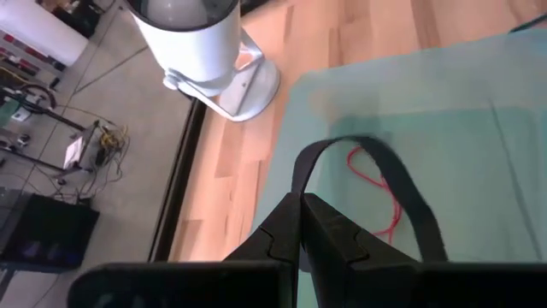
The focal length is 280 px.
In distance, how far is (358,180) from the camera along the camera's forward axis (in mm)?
253

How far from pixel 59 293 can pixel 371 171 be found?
2.49m

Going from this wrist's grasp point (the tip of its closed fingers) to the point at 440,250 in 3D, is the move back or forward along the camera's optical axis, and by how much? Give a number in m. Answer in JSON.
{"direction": "forward", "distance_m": 0.087}

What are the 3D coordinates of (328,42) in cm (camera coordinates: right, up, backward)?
(6.8, 14.8, -35.8)

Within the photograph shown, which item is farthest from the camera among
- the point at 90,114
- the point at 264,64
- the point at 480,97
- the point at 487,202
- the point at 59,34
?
the point at 59,34

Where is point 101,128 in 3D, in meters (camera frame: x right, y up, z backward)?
(-1.758, 0.280, -2.765)

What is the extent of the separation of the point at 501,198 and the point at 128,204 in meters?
2.22

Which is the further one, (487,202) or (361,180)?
(361,180)

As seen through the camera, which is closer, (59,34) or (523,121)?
(523,121)

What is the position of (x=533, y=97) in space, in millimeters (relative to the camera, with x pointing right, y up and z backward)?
(192, 44, -204)

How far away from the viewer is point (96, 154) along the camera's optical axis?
104.15 inches

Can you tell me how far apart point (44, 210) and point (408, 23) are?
2.46m

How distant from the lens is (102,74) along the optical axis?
364.6 cm

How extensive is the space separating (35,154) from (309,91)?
441.3 cm

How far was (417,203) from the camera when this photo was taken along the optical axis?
0.22 m

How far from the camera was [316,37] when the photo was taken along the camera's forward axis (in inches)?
14.80

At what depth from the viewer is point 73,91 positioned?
3.97 meters

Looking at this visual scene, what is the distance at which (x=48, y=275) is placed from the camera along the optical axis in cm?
209.5

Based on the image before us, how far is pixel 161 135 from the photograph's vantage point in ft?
7.09

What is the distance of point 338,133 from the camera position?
0.944 ft

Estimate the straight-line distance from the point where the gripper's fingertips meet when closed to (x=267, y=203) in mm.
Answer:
185

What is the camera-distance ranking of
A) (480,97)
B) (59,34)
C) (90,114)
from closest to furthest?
1. (480,97)
2. (90,114)
3. (59,34)

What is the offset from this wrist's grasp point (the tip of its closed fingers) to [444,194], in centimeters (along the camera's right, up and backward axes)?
(11.9, -1.0, -10.1)

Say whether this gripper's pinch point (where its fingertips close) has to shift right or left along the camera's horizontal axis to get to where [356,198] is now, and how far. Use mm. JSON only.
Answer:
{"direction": "right", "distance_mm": 62}

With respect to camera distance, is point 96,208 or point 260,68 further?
point 96,208

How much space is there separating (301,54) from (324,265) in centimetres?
34.9

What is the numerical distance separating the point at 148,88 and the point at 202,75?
2.71 meters
